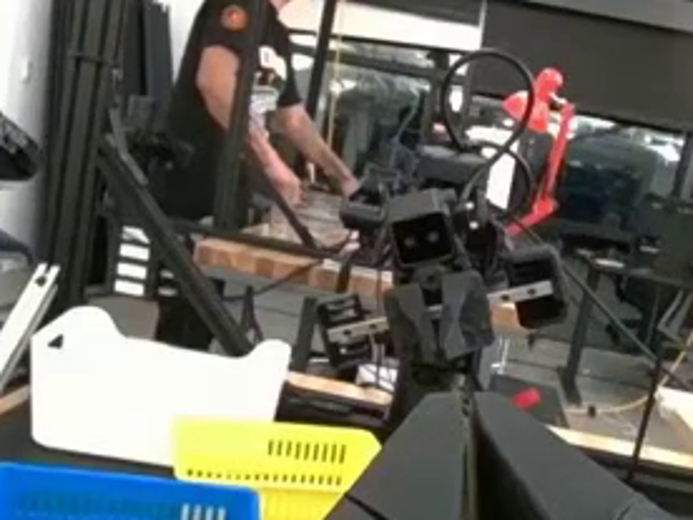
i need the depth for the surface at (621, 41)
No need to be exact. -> Around 4.7m
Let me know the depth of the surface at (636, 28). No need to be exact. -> Around 4.7m
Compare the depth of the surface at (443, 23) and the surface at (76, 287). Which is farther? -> The surface at (443, 23)
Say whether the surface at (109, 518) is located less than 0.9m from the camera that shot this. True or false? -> True
